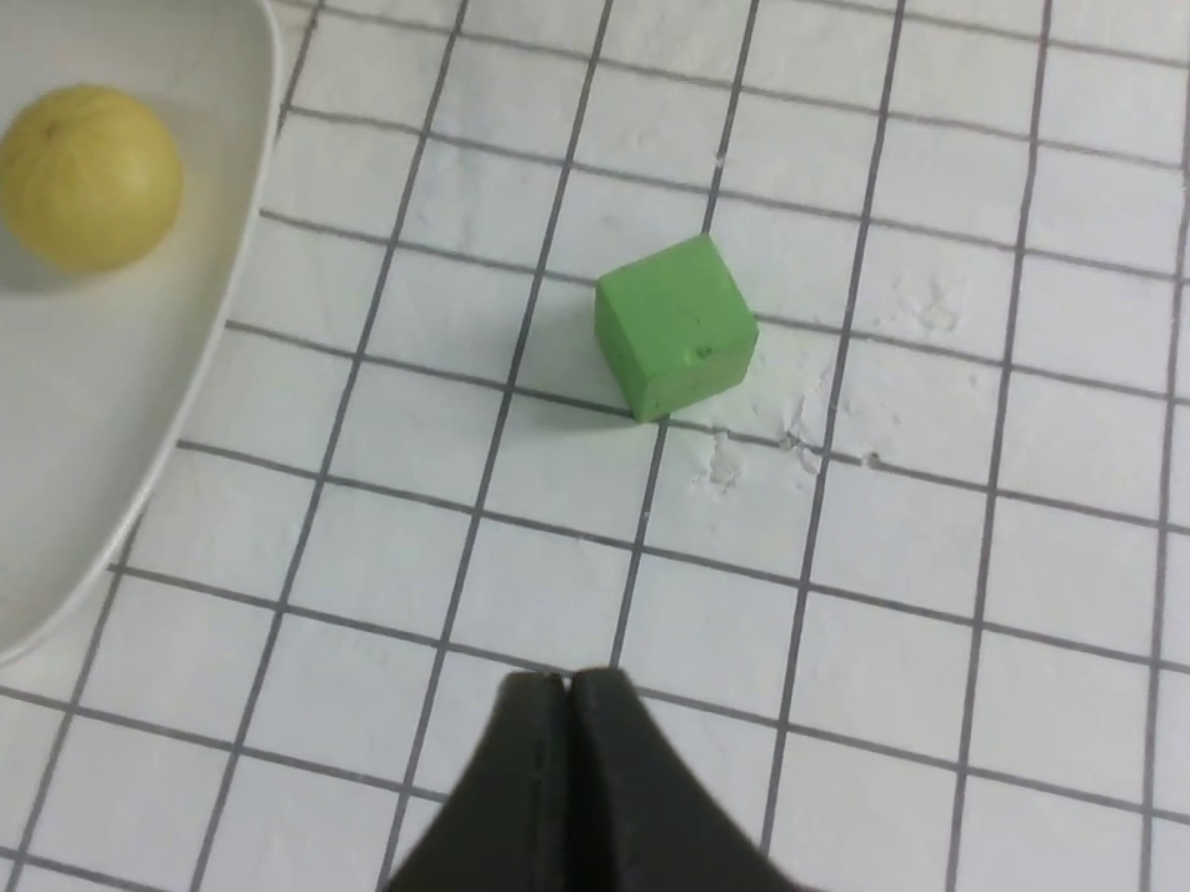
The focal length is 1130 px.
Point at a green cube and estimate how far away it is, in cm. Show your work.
Position in the image: (676, 325)
Opposite edges: (646, 258), (705, 398)
Apparent span = sqrt((705 - 646)^2 + (398 - 258)^2) = 152 px
Actual span ≈ 4.6 cm
Depth = focal length * actual span / apparent span = 1130 * 4.6 / 152 = 34.2 cm
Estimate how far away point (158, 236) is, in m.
0.35
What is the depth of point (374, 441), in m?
0.35
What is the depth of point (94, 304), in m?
0.36
